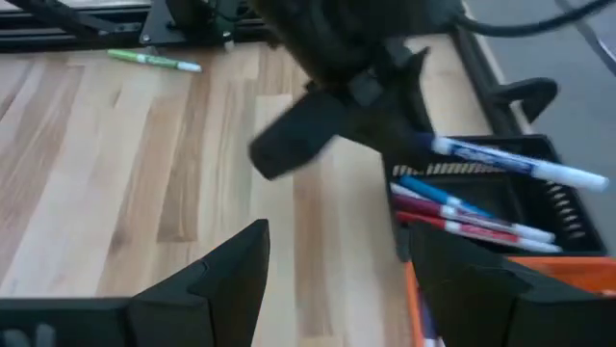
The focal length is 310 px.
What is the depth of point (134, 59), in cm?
41.6
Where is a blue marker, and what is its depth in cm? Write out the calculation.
Position in the image: (424, 189)
Edge pixels: (401, 179), (484, 216)
Span in the image = sqrt((484 - 401)**2 + (216 - 179)**2) = 91 px
Real span ~ 8.1 cm
Depth = focal length * real span / span in the image = 310 * 8.1 / 91 = 27.6 cm
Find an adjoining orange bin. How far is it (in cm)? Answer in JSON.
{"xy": [584, 271], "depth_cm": 22.9}
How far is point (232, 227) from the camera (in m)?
0.30
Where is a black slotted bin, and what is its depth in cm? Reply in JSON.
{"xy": [529, 201], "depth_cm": 29.3}
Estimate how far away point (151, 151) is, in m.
0.35
